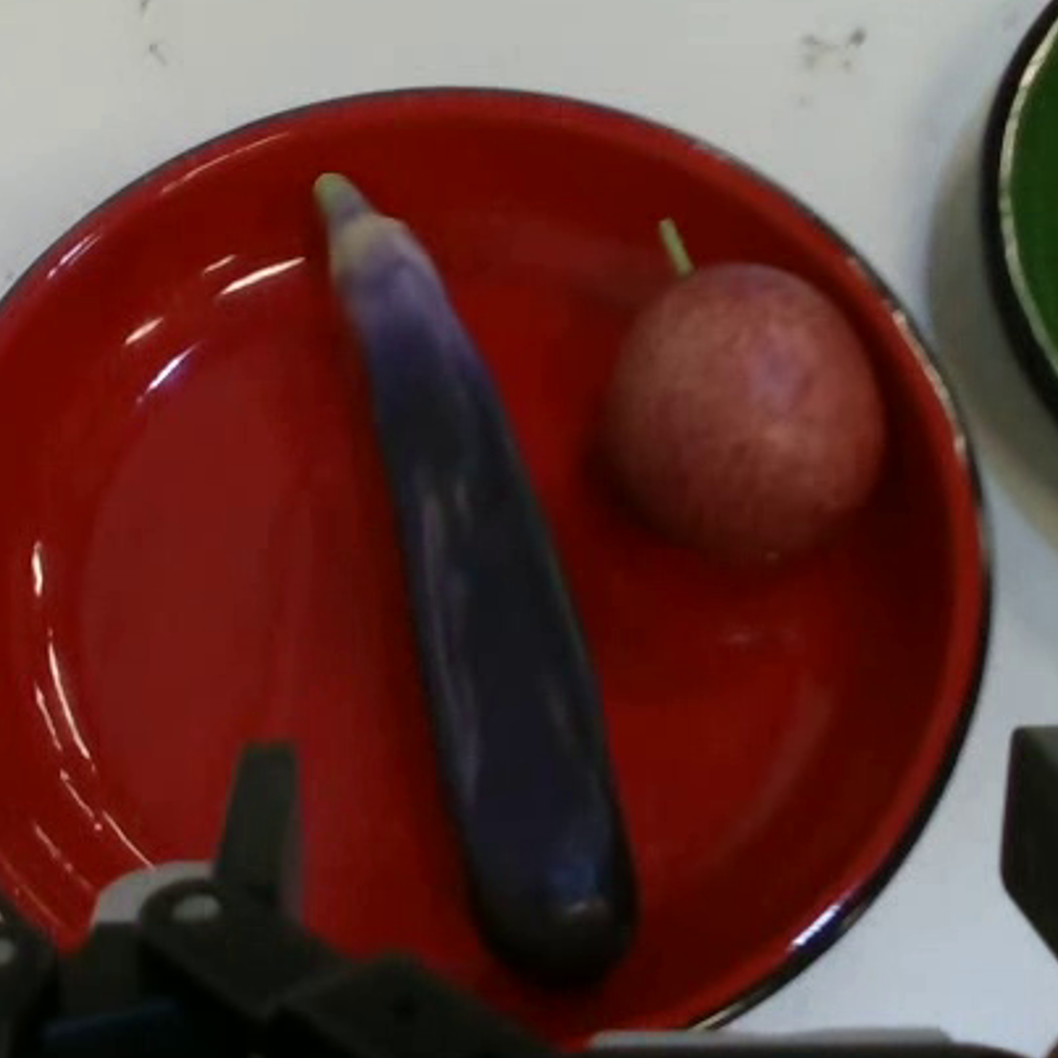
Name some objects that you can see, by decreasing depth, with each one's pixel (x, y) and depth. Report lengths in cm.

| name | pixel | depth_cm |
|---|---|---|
| pink round fruit | [744, 421] | 33.2 |
| purple eggplant | [513, 694] | 33.1 |

